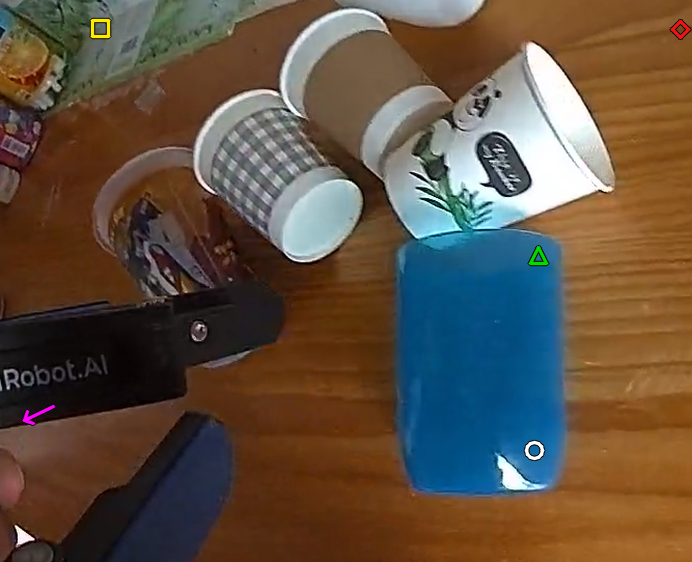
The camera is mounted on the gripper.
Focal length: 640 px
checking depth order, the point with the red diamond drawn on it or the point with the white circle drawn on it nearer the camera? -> The point with the white circle drawn on it.
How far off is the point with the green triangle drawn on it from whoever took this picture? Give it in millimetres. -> 245 millimeters.
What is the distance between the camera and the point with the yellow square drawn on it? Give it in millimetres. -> 689 millimeters.
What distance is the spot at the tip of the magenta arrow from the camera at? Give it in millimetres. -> 117 millimeters.
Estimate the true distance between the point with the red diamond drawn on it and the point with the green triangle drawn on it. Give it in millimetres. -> 143 millimeters.
